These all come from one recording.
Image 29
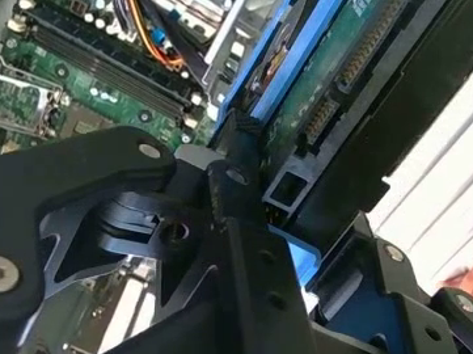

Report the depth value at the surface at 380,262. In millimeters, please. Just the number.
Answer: 118
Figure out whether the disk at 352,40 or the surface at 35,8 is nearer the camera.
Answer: disk at 352,40
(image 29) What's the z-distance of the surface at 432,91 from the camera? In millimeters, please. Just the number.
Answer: 114
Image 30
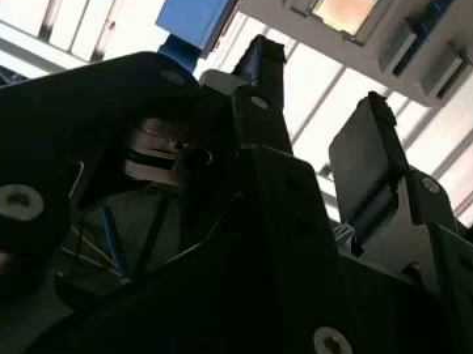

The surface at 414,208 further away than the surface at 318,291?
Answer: Yes.
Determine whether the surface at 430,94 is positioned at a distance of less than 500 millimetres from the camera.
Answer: Yes.
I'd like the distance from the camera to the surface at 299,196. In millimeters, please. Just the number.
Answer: 92
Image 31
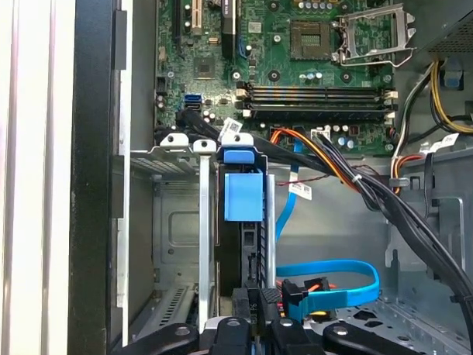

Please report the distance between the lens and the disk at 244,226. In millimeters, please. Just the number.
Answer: 171
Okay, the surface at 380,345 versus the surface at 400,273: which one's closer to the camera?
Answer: surface at 380,345
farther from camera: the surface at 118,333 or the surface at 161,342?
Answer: surface at 118,333
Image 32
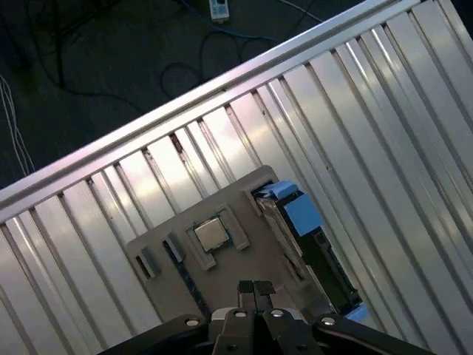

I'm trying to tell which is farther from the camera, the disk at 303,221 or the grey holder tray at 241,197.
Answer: grey holder tray
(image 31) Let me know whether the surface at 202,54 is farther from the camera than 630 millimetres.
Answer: No.
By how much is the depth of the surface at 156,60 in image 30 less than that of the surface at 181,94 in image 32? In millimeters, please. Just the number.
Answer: 1099
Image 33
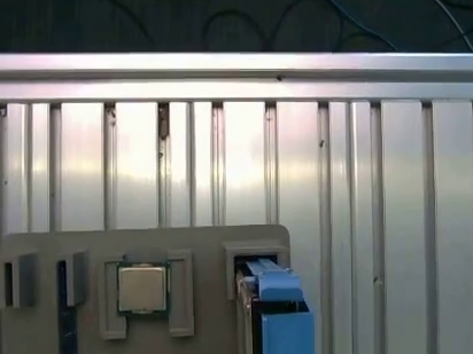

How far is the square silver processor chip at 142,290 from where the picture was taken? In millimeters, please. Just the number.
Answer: 308
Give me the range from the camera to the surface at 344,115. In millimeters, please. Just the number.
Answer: 349
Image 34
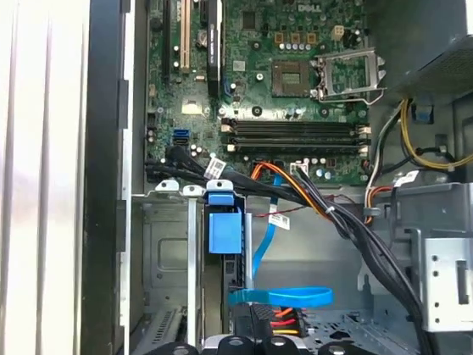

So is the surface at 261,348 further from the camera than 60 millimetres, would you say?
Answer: Yes.
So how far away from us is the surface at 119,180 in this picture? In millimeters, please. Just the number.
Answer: 204
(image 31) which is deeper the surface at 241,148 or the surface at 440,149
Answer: surface at 440,149
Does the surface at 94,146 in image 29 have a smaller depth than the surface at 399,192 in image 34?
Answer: Yes.
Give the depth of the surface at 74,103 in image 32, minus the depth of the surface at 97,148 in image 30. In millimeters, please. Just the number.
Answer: 1100
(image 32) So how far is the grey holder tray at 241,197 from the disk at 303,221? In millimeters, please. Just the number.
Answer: 155
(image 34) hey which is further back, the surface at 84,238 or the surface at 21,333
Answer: surface at 21,333
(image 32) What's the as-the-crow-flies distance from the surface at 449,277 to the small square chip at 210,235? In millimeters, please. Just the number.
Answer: 318
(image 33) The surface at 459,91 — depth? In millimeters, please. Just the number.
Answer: 351
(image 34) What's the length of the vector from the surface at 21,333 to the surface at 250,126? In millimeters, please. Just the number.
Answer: 333
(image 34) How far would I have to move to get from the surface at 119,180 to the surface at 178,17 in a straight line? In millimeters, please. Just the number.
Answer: 250
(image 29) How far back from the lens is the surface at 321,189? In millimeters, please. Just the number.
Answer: 127
